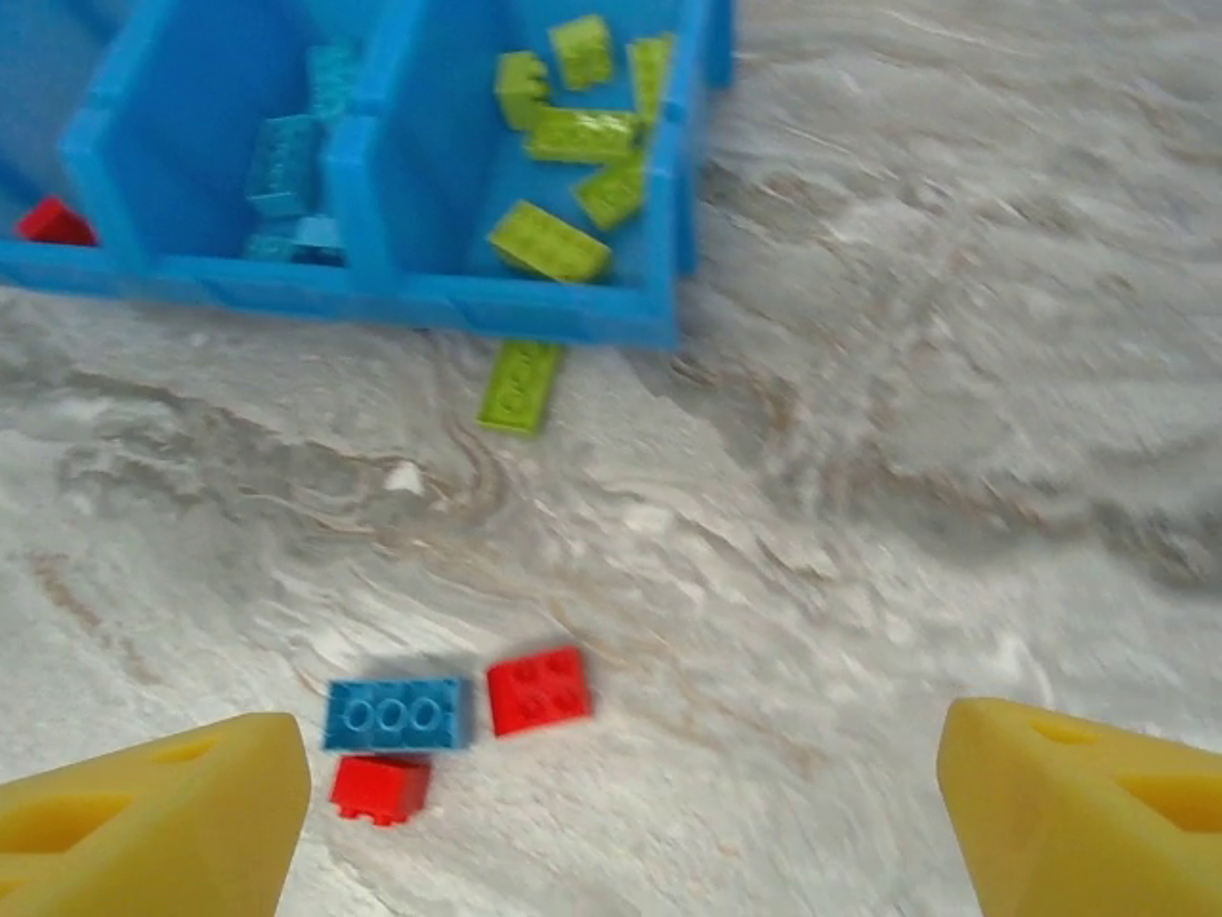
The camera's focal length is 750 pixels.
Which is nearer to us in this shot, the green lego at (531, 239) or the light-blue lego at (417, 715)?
the light-blue lego
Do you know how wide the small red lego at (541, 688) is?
0.030 m
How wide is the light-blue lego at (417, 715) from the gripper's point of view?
0.030 m
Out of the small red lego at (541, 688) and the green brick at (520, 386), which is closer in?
the small red lego
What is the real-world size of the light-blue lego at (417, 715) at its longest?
0.067 m
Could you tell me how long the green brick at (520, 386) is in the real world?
0.051 m
